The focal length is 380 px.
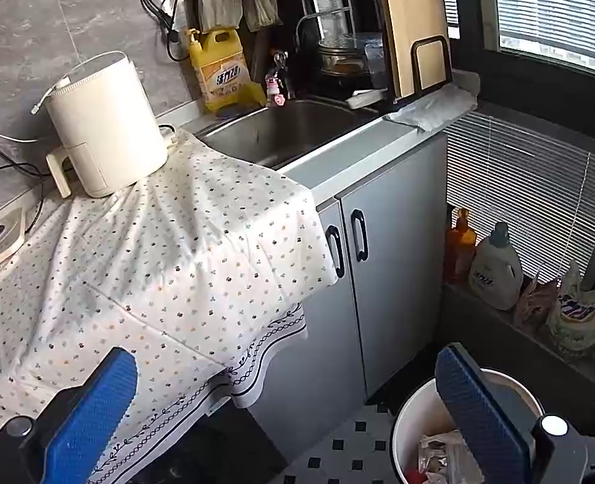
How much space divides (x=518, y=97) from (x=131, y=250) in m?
0.836

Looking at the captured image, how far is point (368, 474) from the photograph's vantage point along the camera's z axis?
1.023 metres

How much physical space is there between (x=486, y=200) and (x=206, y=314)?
0.796m

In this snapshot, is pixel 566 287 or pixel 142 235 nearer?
pixel 142 235

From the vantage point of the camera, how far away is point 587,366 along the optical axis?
0.734 meters

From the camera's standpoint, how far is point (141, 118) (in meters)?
0.697

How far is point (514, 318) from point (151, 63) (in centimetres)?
119.5

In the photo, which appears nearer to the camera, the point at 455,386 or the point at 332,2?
the point at 455,386

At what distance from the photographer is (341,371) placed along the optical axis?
0.953 m

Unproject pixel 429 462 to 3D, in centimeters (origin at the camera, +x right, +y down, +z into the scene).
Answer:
(25.5, 41.9, 60.7)

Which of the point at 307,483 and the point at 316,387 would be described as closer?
the point at 316,387

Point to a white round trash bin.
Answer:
(409,458)

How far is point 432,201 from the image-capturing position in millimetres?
843

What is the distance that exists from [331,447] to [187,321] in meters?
0.861

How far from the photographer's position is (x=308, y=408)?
95.4 cm

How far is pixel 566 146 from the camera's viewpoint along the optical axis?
663 mm

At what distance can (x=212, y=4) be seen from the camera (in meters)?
0.813

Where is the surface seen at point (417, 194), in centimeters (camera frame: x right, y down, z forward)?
(26.1, -10.3, 79.3)
